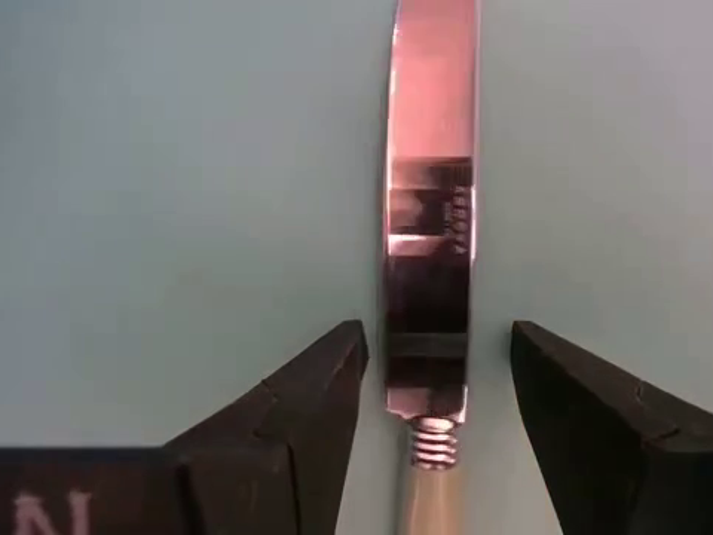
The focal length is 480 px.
1. How far away does the silver knife at (430, 193) sit from the point where this was shot?
Roughly 0.099 m
2. How big is the depth gap between the spot at pixel (3, 391) and the spot at pixel (691, 26)?
Roughly 0.021 m
3. Distance of the spot at pixel (636, 248) from the lens?
Roughly 0.098 m
4. Tell me the distance from the viewpoint to the spot at pixel (321, 52).
Roughly 0.097 m
5. In this picture, how far from the camera is the spot at pixel (132, 170)?
Roughly 0.103 m
6. Checking: how far is the spot at pixel (505, 119) from my camera right now?
Roughly 0.097 m
